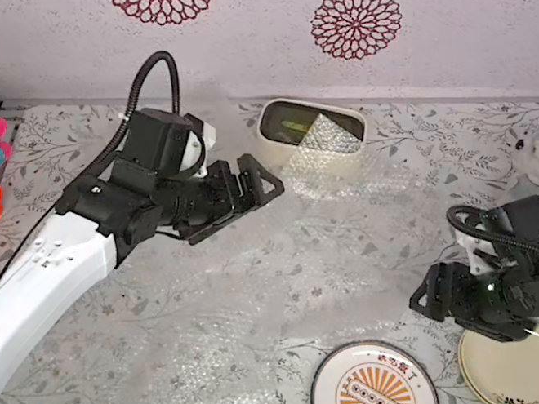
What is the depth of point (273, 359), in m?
0.89
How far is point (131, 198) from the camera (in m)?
0.58
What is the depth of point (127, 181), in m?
0.62
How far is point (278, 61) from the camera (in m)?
1.22
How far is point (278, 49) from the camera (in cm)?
119.9
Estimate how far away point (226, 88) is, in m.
1.26
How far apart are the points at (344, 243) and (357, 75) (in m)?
0.39
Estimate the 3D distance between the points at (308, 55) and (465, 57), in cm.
31.2
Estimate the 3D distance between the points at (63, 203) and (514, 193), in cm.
73.5
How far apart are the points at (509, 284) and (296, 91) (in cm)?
70.9
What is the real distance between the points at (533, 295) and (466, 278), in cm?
13.6
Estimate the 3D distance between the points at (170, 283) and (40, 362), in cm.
22.1
